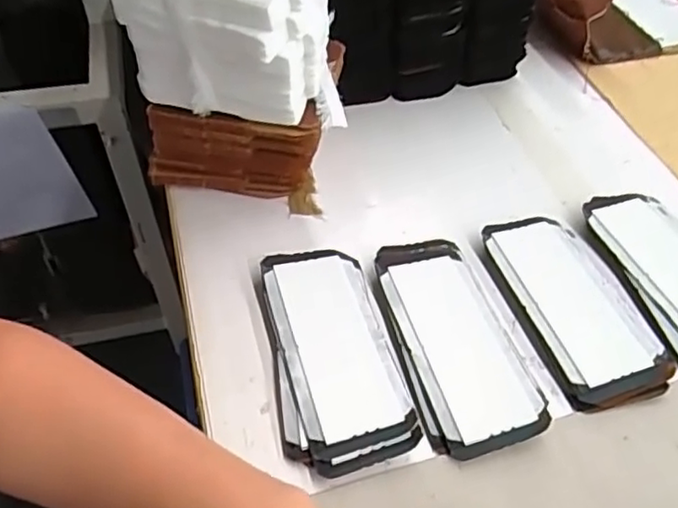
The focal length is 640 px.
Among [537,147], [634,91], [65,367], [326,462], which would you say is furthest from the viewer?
[634,91]

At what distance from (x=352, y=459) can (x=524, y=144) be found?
365 millimetres

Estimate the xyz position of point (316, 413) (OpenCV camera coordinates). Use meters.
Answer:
(-0.014, 0.102, 0.409)

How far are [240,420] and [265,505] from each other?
0.120 metres

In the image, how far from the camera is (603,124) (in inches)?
25.28

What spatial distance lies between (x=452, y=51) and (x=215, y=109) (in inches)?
10.65

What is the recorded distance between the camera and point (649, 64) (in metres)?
0.710

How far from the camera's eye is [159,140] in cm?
51.1

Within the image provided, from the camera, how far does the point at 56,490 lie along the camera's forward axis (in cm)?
32.8

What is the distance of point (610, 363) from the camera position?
0.436 m

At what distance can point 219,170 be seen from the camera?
0.537 metres

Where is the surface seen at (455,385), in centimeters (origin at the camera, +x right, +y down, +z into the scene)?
(7.9, 8.9, 42.5)

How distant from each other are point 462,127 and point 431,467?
35.3 centimetres

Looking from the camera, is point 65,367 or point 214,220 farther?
point 214,220

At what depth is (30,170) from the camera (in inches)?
33.79

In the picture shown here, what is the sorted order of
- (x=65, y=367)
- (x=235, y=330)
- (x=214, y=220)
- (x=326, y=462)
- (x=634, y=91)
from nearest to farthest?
(x=65, y=367)
(x=326, y=462)
(x=235, y=330)
(x=214, y=220)
(x=634, y=91)

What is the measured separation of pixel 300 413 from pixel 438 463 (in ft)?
0.307

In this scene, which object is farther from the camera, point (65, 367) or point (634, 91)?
point (634, 91)

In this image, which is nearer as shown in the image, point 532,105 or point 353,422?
point 353,422

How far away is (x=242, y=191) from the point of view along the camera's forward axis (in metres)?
0.559

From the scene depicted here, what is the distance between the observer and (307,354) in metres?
0.437

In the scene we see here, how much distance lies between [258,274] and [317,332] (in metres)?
0.073

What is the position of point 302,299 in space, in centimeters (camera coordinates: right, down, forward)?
(-2.6, 3.3, 46.8)
